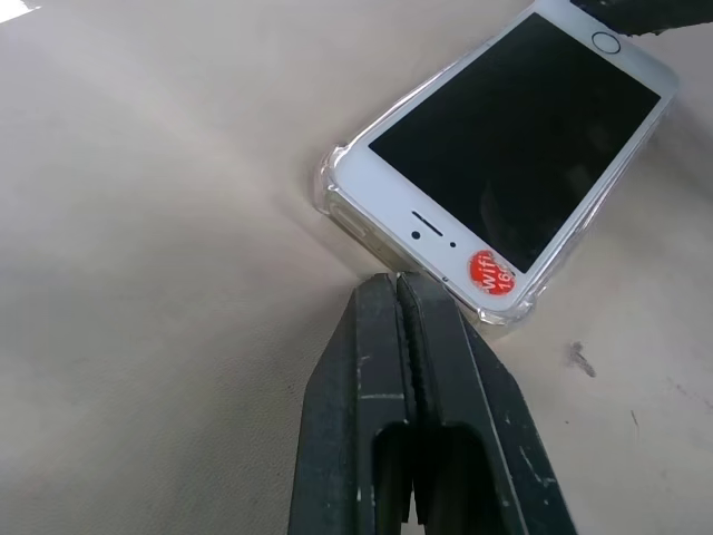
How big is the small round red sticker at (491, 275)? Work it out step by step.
True span ≈ 1.2 cm
Opposite edges: (472, 257), (508, 292)
Span in the image = √((508 - 472)² + (292 - 257)²) = 50 px
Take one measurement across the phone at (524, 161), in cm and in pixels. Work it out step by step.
True span ≈ 5.9 cm
Opposite edges: (417, 88), (596, 211)
Span in the image = √((596 - 417)² + (211 - 88)²) = 217 px
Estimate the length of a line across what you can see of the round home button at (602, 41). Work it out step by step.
True span ≈ 1.0 cm
Opposite edges: (591, 38), (620, 47)
Span in the image = √((620 - 591)² + (47 - 38)²) = 30 px
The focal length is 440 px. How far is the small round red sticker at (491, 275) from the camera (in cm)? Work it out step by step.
Distance = focal length · true span / span in the image = 440 · 1.2 / 50 = 10.6 cm
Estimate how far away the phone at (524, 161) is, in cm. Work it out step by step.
Distance = focal length · true span / span in the image = 440 · 5.9 / 217 = 12.0 cm
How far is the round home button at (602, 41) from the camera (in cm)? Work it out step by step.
Distance = focal length · true span / span in the image = 440 · 1.0 / 30 = 14.7 cm
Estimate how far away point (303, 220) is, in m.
0.111
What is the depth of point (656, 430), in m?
0.107
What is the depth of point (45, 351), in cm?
8.8
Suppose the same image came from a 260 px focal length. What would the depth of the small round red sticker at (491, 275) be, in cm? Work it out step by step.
Distance = focal length · true span / span in the image = 260 · 1.2 / 50 = 6.2 cm
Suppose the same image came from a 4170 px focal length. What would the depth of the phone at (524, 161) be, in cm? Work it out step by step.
Distance = focal length · true span / span in the image = 4170 · 5.9 / 217 = 113.4 cm
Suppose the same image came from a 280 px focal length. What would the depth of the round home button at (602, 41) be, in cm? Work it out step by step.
Distance = focal length · true span / span in the image = 280 · 1.0 / 30 = 9.3 cm
